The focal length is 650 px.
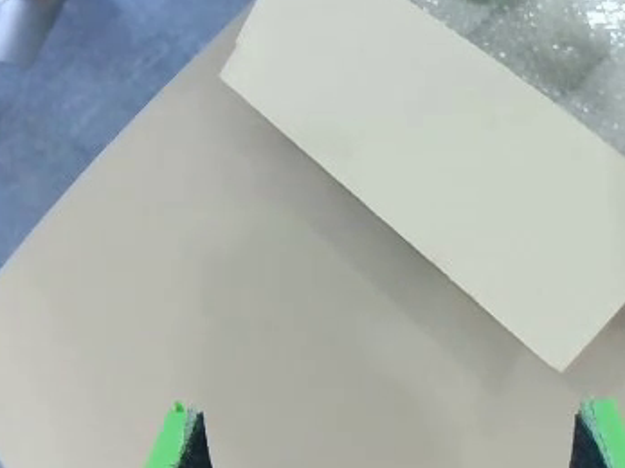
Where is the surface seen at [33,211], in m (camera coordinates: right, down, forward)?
(-0.767, -0.062, 1.683)

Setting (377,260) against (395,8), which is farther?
(377,260)

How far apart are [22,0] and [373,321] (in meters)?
1.936

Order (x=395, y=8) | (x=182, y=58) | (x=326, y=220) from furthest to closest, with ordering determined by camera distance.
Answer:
(x=182, y=58), (x=326, y=220), (x=395, y=8)

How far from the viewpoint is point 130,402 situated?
0.498 metres

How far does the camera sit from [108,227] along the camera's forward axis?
540mm

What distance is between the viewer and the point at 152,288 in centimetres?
51.5

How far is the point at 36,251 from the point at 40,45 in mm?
1542

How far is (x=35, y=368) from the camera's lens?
52.9 centimetres

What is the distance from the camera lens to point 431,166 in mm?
412

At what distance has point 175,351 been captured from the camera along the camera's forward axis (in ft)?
1.633

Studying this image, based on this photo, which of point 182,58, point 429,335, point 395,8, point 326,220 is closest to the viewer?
point 395,8

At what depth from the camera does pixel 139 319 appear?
0.512 meters

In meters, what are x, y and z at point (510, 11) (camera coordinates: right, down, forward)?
(0.158, -0.182, 0.492)

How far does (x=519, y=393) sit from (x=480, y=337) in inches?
1.90

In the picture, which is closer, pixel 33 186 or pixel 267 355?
pixel 267 355

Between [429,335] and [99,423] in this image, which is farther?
[99,423]

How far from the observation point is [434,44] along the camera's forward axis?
1.321ft

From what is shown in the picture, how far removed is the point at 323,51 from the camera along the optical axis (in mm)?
446

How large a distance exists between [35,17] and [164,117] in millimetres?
1641

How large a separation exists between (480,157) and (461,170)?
0.047 ft

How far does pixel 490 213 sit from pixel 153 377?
0.940 ft

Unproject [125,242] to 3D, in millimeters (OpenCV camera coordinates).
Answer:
(-157, 7, 532)
